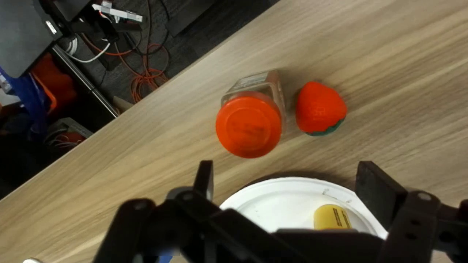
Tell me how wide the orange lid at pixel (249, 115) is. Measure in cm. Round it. 4 cm
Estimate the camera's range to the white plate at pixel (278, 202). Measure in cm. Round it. 31 cm
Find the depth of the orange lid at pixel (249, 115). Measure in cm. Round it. 17 cm
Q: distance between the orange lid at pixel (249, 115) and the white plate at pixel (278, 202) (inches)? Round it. 7 in
